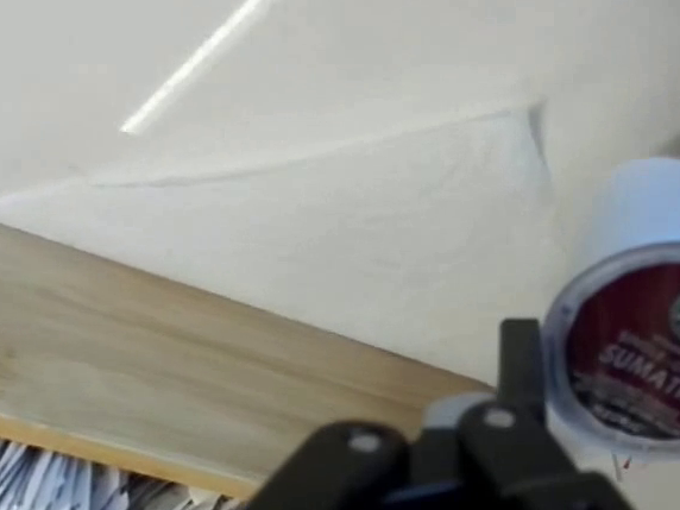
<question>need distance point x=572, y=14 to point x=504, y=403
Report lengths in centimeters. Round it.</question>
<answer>Approx. 12 centimeters</answer>
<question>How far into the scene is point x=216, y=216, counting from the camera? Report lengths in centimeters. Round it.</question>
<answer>Approx. 25 centimeters</answer>
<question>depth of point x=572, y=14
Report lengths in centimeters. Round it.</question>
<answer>Approx. 20 centimeters</answer>
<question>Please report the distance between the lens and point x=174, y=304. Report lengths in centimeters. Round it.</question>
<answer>Approx. 26 centimeters</answer>
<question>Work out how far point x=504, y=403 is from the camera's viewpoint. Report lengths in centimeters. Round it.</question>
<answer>Approx. 12 centimeters</answer>
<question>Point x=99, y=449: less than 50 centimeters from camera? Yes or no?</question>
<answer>Yes</answer>
